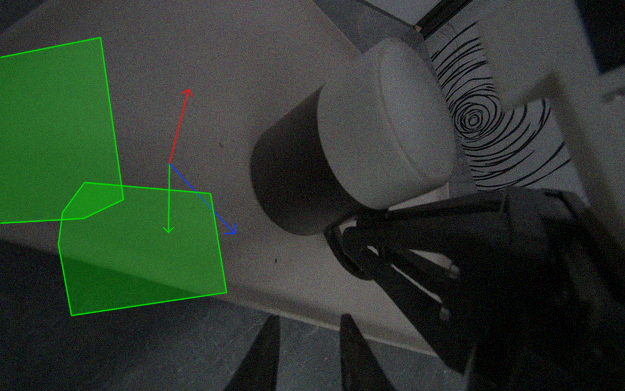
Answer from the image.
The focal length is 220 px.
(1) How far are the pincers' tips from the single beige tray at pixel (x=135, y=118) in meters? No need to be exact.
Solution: 0.14 meters
